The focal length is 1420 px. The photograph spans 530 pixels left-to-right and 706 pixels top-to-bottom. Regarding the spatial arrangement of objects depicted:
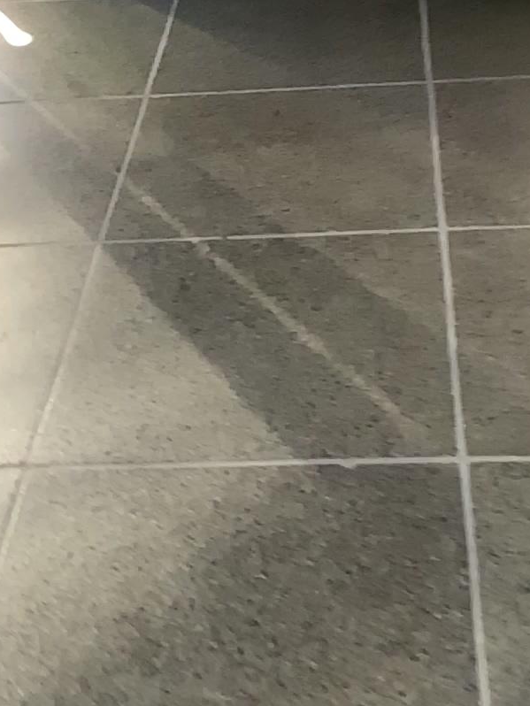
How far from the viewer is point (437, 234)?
2.77 metres

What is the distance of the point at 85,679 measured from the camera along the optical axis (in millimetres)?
1948

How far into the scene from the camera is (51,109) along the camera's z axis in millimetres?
3375

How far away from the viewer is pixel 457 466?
222 cm

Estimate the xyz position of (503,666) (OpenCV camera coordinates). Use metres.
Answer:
(0.31, 0.40, 1.91)

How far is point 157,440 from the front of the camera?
7.67 feet

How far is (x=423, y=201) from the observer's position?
2875 millimetres

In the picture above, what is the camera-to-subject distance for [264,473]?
7.40ft

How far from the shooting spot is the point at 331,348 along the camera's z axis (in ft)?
8.20

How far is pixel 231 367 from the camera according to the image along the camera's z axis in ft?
8.13
